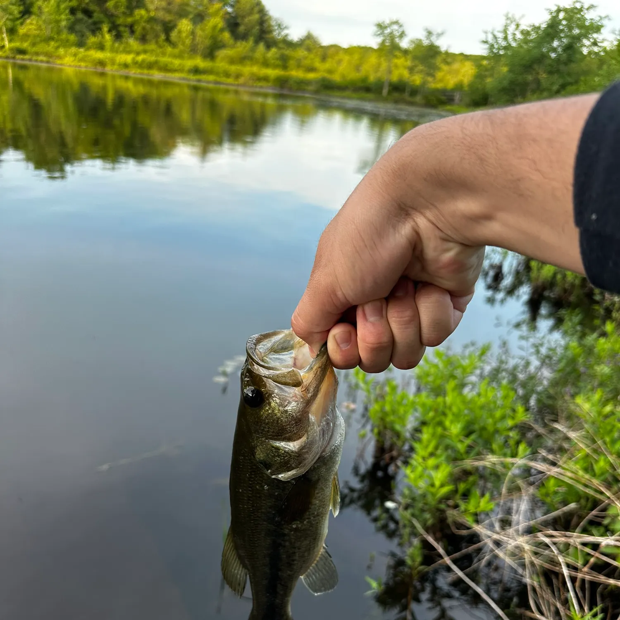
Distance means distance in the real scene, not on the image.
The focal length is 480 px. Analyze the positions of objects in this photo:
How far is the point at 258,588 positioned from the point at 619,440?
2553 millimetres

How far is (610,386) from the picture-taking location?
4.00m

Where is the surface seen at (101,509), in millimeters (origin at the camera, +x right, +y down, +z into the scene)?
(-1804, 1722, 4156)

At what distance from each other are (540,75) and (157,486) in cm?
3443

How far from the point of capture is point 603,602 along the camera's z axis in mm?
2971

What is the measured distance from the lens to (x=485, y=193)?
1191mm

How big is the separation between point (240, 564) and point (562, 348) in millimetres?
4777

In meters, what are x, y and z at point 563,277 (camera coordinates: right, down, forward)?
(5.00, -0.63, 9.47)

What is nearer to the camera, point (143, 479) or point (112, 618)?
point (112, 618)

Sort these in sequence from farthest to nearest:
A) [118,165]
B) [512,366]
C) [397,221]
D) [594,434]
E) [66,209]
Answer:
[118,165] > [66,209] > [512,366] > [594,434] > [397,221]

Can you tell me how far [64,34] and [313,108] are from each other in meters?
32.4

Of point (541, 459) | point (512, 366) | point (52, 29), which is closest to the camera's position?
point (541, 459)

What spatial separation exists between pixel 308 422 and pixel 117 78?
156 feet

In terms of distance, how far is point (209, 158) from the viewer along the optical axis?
16.1 m

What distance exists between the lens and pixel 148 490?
4398mm

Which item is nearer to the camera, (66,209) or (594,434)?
(594,434)

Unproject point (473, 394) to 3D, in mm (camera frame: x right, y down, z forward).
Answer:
(1419, 739, 4191)

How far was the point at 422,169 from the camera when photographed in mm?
1287

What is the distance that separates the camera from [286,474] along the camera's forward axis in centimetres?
178

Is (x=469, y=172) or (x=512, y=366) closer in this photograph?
(x=469, y=172)

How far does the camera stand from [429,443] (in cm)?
358

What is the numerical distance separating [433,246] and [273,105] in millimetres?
38431

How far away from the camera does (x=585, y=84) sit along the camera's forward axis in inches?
891
